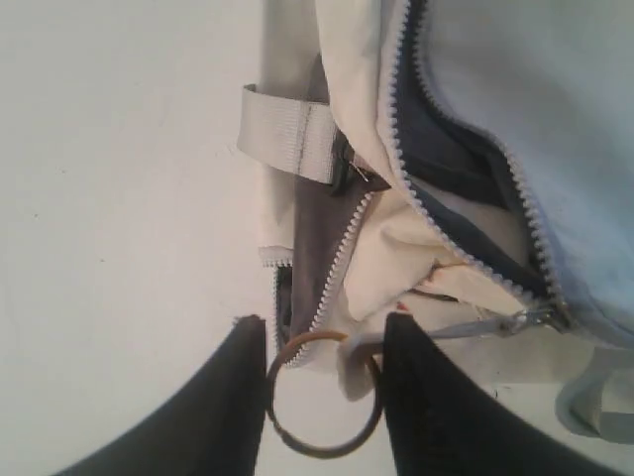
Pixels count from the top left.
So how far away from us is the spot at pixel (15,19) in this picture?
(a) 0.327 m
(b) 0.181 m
(a)

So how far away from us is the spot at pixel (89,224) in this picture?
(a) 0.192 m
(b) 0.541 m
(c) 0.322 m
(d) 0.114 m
(c)

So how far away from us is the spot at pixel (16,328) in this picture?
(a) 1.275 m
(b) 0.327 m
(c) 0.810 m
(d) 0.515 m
(b)

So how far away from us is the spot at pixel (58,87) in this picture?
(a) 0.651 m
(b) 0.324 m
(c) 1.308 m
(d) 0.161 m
(b)

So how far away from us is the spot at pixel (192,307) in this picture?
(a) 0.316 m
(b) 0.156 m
(a)

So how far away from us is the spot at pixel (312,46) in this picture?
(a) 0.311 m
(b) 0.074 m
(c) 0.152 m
(a)

